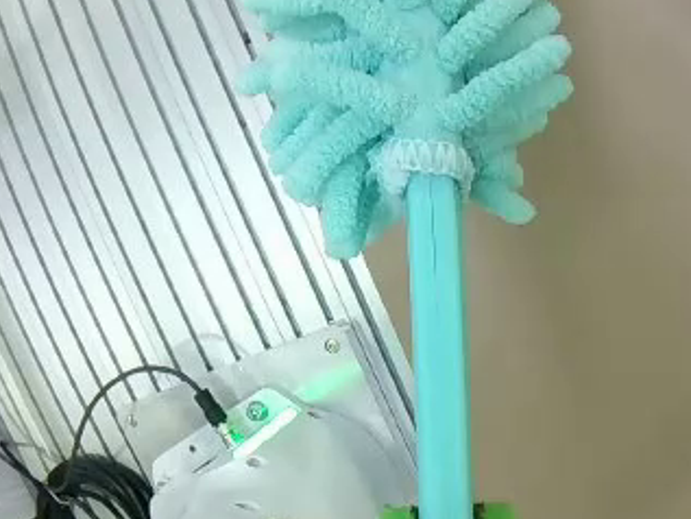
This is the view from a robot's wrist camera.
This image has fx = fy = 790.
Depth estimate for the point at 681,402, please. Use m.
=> Maybe 0.377 metres.
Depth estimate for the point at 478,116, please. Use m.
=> Maybe 0.136 metres.
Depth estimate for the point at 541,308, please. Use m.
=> Maybe 0.393 metres.
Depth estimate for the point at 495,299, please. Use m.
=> Maybe 0.401 metres.
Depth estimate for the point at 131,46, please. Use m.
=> Maybe 0.597 metres.
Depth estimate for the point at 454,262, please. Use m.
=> Maybe 0.133 metres.
